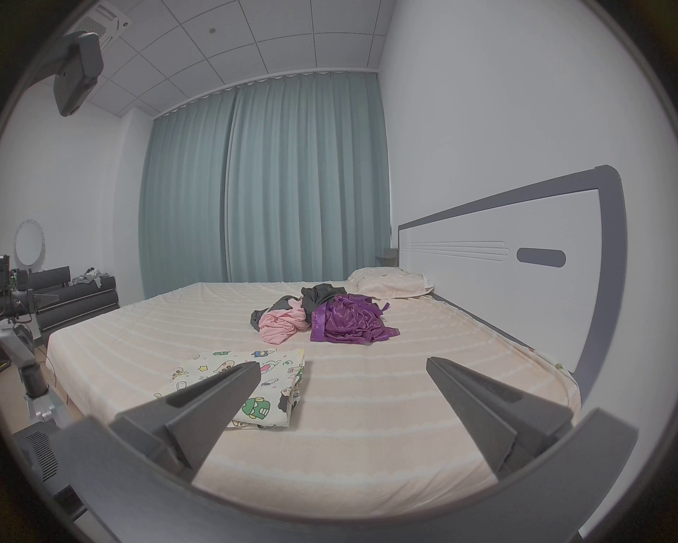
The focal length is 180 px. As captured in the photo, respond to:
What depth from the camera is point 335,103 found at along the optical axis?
62.94 inches

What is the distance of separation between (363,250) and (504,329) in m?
1.529

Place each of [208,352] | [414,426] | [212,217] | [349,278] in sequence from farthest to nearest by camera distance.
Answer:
[212,217] > [349,278] > [208,352] > [414,426]

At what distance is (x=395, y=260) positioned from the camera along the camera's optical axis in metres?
1.629

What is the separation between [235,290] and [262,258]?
600 mm

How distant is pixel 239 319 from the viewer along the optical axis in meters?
0.732

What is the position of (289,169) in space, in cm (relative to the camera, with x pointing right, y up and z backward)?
(-50.0, 103.9, -168.1)

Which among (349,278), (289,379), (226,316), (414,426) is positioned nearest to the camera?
(414,426)

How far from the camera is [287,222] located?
5.768ft

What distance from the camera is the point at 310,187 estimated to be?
1708 mm

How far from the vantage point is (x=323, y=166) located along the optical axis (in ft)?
5.557

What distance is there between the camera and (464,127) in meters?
0.531

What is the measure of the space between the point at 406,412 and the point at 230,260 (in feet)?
6.652

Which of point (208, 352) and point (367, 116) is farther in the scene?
point (367, 116)

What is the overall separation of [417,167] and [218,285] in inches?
71.28

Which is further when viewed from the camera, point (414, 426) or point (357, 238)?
point (357, 238)

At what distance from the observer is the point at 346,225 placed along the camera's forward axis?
180.2 centimetres

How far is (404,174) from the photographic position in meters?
1.316

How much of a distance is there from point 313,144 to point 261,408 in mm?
2091

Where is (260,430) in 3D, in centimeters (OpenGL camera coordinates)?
(-13.2, -26.6, -23.4)

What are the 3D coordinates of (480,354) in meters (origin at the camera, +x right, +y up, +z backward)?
(0.392, -0.225, -0.402)

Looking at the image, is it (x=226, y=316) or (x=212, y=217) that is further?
(x=212, y=217)

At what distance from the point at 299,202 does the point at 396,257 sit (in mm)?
1069
